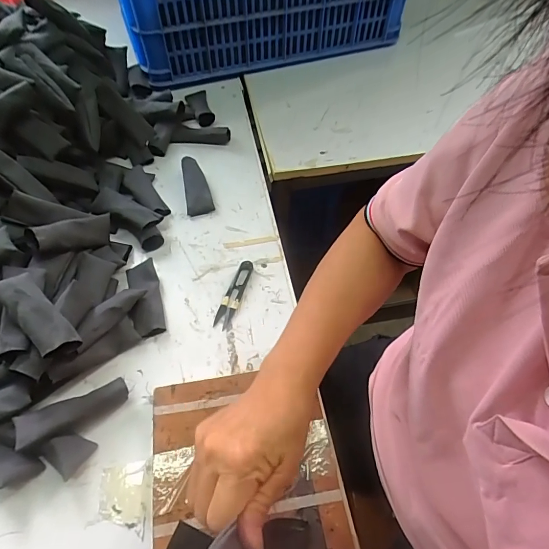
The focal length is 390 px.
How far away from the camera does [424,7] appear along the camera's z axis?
85.2cm

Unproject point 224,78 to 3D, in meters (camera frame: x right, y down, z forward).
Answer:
(-0.100, -0.390, 0.767)

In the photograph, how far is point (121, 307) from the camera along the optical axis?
1.489ft

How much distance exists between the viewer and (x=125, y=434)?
0.41 m

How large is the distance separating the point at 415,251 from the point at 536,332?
0.12 meters

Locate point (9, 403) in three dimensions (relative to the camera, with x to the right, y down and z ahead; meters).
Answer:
(-0.267, 0.130, 0.388)

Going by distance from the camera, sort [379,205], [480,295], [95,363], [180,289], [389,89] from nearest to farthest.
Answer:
[480,295] → [379,205] → [95,363] → [180,289] → [389,89]

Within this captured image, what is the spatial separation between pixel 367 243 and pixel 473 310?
0.444 ft

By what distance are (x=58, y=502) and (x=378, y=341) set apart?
413 mm

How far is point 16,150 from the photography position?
1.719 feet

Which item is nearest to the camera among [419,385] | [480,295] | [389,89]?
[480,295]

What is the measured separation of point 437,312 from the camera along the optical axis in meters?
0.29

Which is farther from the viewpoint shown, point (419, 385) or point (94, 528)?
point (94, 528)

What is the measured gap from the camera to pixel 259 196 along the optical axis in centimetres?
61.2

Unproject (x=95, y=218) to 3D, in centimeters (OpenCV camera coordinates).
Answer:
(-23.9, -7.4, 51.3)

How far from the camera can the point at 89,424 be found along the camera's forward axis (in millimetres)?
405

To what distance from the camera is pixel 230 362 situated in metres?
0.46

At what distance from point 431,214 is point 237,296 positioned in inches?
11.00

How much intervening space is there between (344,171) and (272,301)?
29.7 cm

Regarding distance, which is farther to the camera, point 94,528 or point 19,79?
point 19,79

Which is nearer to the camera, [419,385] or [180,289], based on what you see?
[419,385]

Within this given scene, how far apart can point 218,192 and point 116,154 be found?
19.6 cm

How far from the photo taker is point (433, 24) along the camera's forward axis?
0.88 meters
